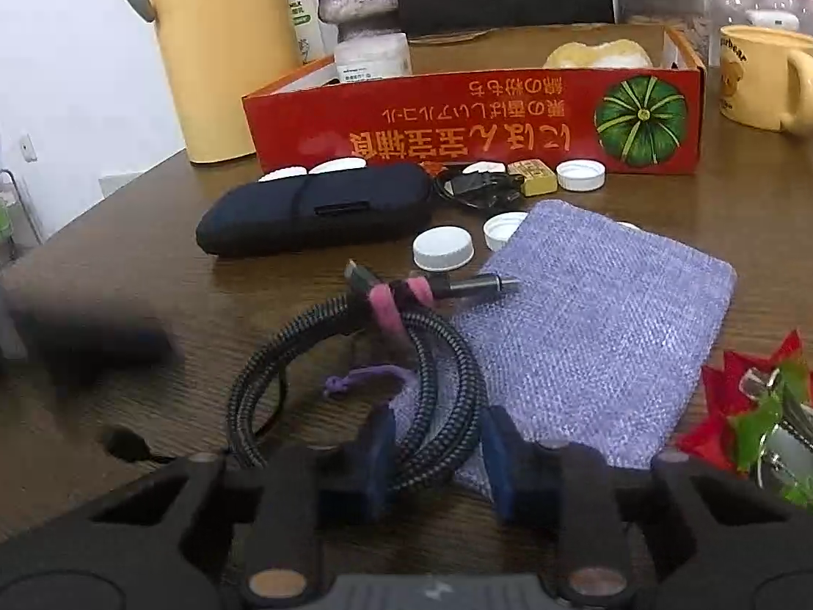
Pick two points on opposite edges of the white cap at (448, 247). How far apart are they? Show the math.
Real size: about 2.9 cm
Endpoints: (413, 254), (472, 244)
Apparent size = sqrt((472 - 413)^2 + (254 - 244)^2) = 60 px
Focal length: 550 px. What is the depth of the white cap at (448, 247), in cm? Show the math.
Distance from the camera = focal length * real size / apparent size = 550 * 2.9 / 60 = 26.6 cm
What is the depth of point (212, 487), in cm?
7.8
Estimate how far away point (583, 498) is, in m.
0.074
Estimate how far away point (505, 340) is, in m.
0.197
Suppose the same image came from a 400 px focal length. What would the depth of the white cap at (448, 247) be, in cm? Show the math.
Distance from the camera = focal length * real size / apparent size = 400 * 2.9 / 60 = 19.3 cm
